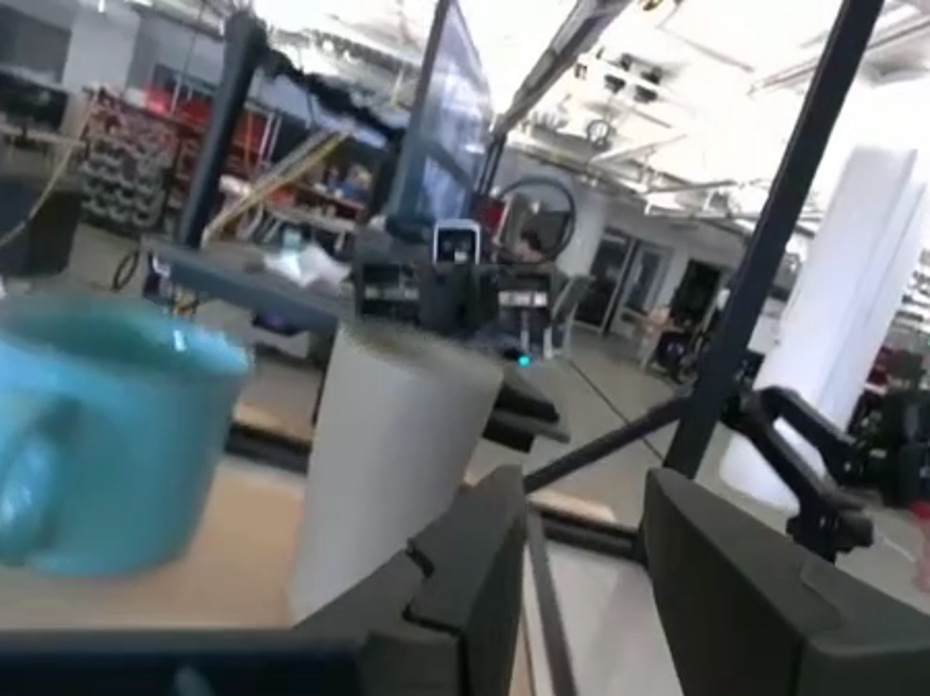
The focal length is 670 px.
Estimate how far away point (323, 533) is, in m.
0.310
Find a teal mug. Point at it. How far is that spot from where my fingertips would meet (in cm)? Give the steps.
Where the fingertips would meet: pixel (588, 495), depth ≈ 11.0 cm
Teal mug: pixel (69, 443), depth ≈ 26.0 cm
Ahead = object depth − fingertip depth = 26.0 − 11.0 = 15.0 cm
Right of the fingertips ≈ -19.0 cm
Down from the fingertips ≈ 0.6 cm
Distance = √(ahead² + right² + down²) = √(15.0² + (-19.0)² + 0.6²) = 24.2 cm
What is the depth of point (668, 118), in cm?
485.3
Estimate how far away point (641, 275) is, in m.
4.626
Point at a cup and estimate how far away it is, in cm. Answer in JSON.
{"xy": [387, 486], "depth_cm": 29.7}
